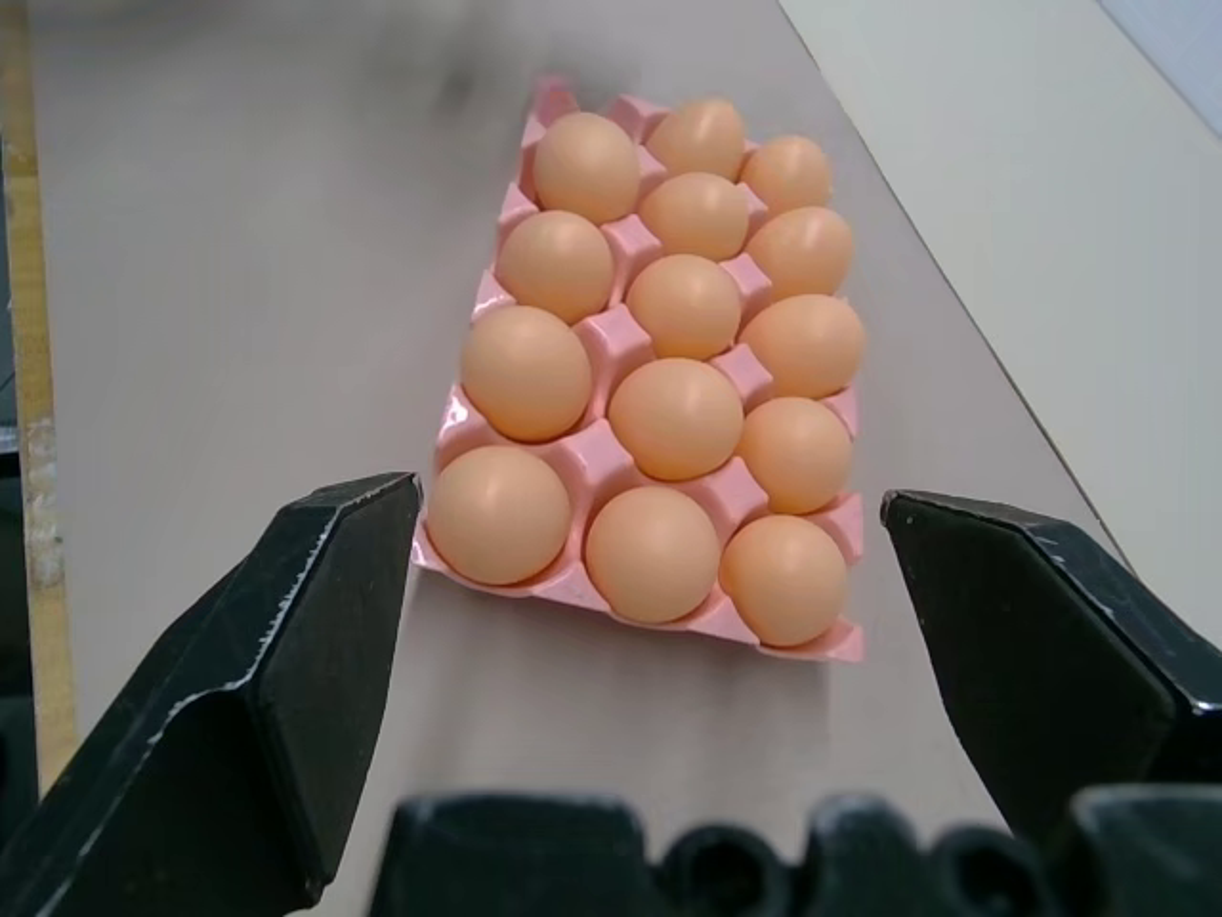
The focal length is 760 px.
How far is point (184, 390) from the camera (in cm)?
23.2
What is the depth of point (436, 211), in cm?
30.2
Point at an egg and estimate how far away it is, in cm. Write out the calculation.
Pixel: (652, 543)
Opposite edges: (615, 497), (690, 609)
Apparent size = sqrt((690 - 615)**2 + (609 - 497)**2) = 135 px
Real size ~ 3.8 cm
Distance = focal length * real size / apparent size = 760 * 3.8 / 135 = 21.4 cm
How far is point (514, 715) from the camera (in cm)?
21.3
